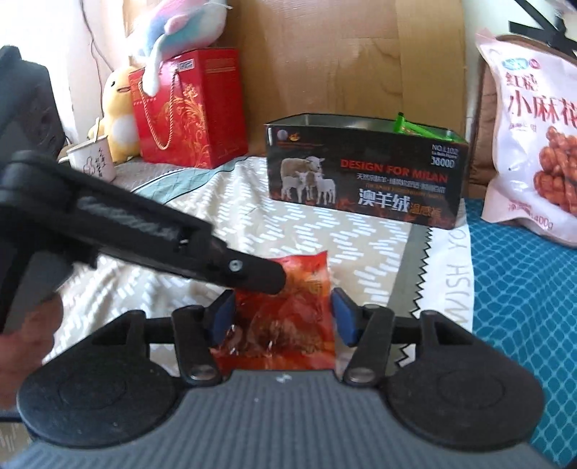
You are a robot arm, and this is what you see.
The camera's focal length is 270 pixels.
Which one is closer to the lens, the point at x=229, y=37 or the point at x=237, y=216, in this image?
point at x=237, y=216
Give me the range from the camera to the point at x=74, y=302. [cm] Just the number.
16.9
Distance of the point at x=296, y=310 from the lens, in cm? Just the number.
13.0
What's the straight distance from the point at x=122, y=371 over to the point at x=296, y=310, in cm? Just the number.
9.2
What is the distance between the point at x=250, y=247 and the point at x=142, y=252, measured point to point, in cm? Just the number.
13.4
